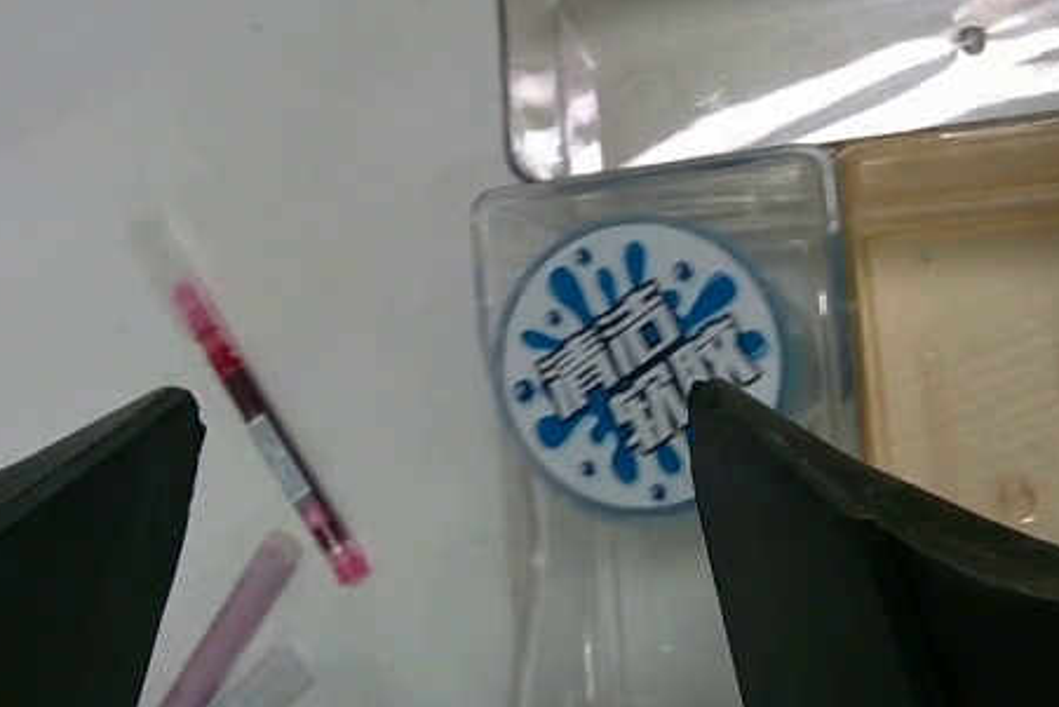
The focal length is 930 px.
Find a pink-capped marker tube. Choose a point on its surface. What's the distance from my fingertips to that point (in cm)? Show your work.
Where the fingertips would meet: pixel (441, 404), depth: about 14.9 cm
Pink-capped marker tube: pixel (174, 275), depth: about 32.0 cm
Forward = object depth - fingertip depth = 32.0 - 14.9 = 17.1 cm
Right of the fingertips: about -9.8 cm
Down from the fingertips: about -2.2 cm
Total distance = sqrt(forward^2 + right^2 + down^2) = sqrt(17.1^2 + (-9.8)^2 + (-2.2)^2) = 19.8 cm
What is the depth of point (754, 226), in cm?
18.9
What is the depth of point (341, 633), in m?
0.285
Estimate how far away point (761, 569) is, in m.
0.112
